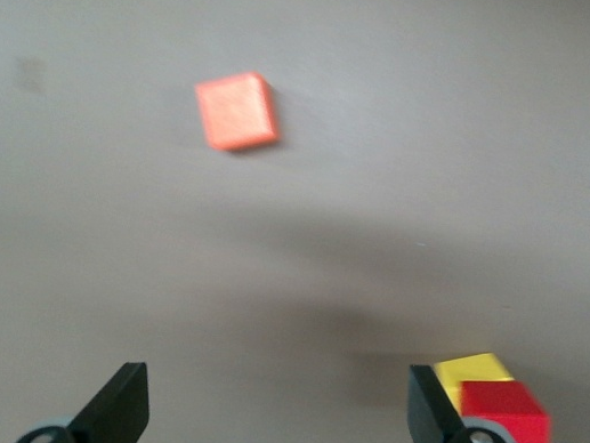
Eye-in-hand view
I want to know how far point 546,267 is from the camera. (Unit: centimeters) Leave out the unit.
38.2
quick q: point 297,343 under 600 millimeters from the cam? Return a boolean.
true
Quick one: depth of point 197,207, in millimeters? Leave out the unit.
405
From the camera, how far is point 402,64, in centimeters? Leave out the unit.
36.8
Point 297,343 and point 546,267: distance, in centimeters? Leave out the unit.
23.2
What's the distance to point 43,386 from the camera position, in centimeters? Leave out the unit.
44.8
